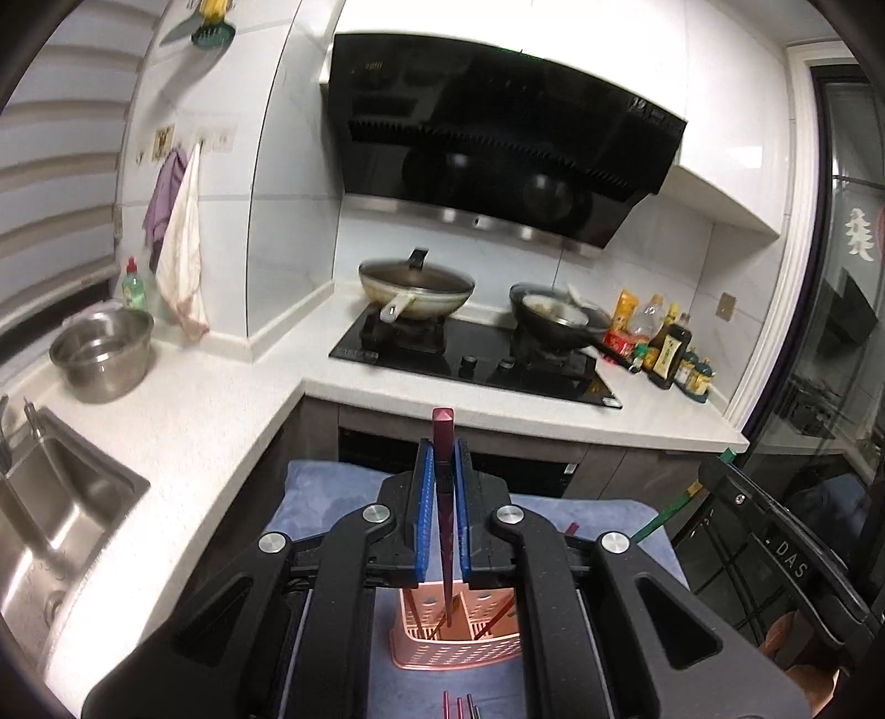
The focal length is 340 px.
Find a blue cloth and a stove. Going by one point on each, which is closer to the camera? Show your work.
Blue cloth: at (321, 490), depth ≈ 49.5 cm
Stove: at (437, 338), depth ≈ 95.5 cm
Compare the depths: 49.5 < 95.5
Answer: blue cloth
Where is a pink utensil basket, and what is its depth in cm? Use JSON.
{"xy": [413, 650], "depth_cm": 22.9}
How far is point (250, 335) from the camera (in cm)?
66.9
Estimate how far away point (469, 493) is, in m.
0.091
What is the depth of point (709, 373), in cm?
94.7
